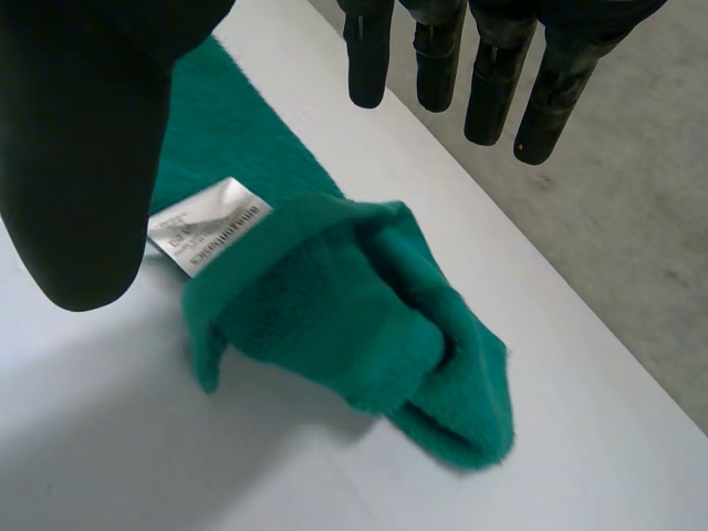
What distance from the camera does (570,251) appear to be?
0.632 metres

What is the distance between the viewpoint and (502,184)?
666 millimetres

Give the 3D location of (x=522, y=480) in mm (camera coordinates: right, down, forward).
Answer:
(129, 164, 324)

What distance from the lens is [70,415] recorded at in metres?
0.209

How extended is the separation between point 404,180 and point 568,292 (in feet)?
0.970

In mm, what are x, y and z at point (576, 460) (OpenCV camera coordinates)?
(193, 170, 368)

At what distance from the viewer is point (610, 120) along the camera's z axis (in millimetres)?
573

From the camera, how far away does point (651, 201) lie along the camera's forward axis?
1.858 ft

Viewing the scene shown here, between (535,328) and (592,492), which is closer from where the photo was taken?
(592,492)

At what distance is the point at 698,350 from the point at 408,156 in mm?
460

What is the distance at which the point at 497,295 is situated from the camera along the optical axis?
0.502m

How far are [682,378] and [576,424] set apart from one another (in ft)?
1.007

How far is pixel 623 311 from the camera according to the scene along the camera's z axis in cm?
60.9

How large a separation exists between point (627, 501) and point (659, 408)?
21.6 centimetres

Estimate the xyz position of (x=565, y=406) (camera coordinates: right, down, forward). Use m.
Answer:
(0.202, 0.136, 0.406)

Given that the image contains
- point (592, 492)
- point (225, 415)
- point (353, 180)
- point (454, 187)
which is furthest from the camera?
point (454, 187)

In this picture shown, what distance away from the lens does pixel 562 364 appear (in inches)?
18.07

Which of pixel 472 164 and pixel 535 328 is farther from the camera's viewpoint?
pixel 472 164

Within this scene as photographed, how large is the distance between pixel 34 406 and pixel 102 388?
0.029 m

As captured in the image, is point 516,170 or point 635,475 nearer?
point 635,475

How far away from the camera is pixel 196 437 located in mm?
229

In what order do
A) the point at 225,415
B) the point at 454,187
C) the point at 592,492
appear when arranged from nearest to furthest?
the point at 225,415, the point at 592,492, the point at 454,187

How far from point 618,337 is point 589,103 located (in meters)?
0.330
